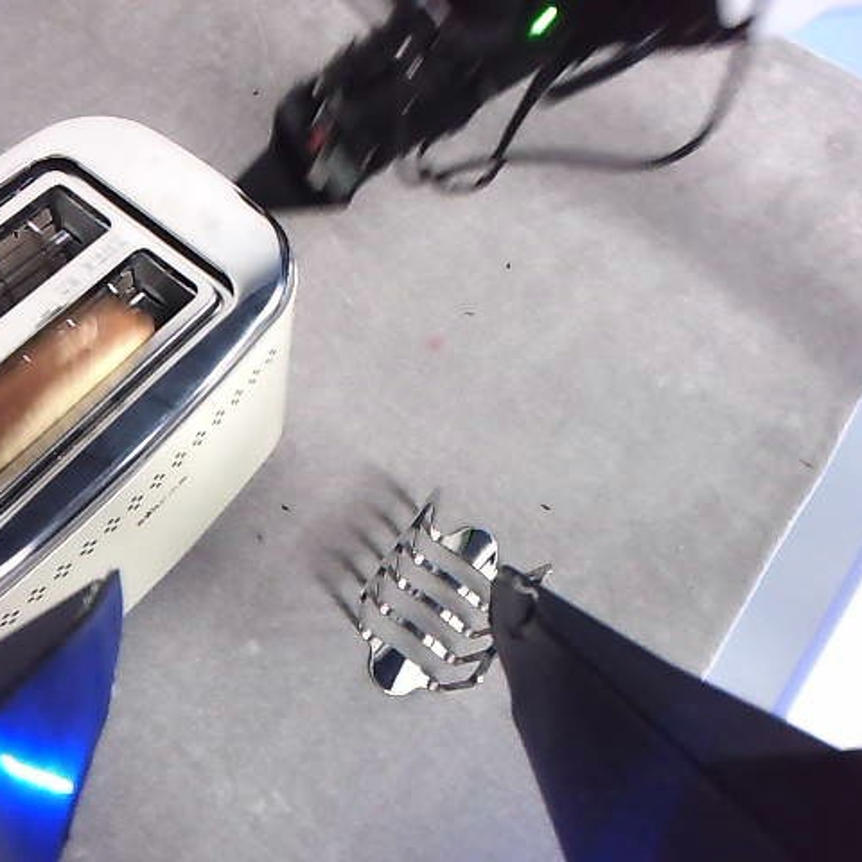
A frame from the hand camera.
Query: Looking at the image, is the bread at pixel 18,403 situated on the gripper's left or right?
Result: Hmm, left.
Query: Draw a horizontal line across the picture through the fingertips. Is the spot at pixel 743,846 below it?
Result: Yes.
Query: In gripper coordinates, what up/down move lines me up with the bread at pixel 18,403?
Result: It's 30 millimetres down.
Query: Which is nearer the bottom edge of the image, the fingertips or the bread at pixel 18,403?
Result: The fingertips are nearer the bottom of the image than the bread at pixel 18,403.
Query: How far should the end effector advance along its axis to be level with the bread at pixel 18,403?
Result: The bread at pixel 18,403 is 190 millimetres ahead.
